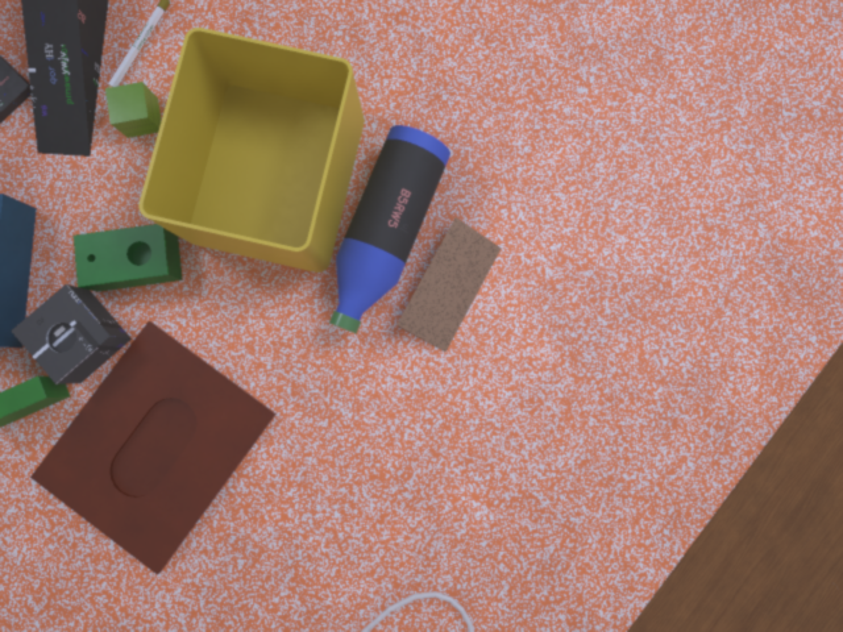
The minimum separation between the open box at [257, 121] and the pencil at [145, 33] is 10.2 cm.
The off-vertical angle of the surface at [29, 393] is 90 deg.
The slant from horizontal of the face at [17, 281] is 90 deg.
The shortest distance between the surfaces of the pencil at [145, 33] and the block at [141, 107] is 1.5 cm.
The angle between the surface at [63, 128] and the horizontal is 22 deg.
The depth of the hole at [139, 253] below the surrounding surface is 1.5 cm.
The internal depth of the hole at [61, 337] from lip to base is 0.9 cm.
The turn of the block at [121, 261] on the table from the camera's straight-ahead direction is 87 deg.
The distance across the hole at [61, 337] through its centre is 3.0 cm.
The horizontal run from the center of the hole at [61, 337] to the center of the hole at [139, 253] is 11.0 cm.
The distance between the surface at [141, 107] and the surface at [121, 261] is 16.1 cm.
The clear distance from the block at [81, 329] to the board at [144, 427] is 0.6 cm.
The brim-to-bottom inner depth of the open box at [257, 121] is 11.2 cm.
